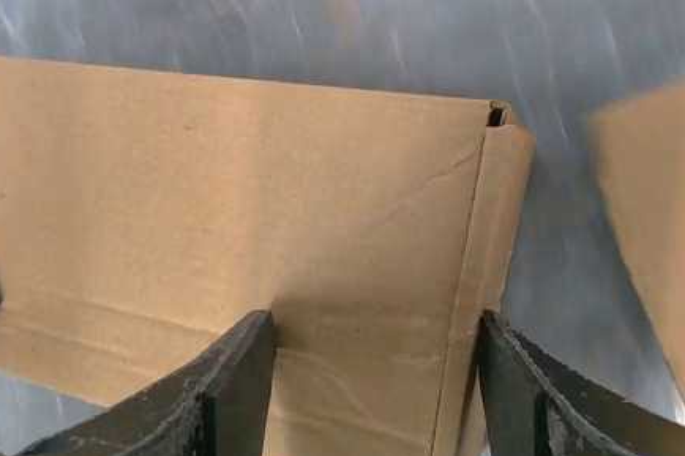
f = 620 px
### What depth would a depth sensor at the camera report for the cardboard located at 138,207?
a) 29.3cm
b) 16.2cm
b) 16.2cm

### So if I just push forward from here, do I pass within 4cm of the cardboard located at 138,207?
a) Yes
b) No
b) No

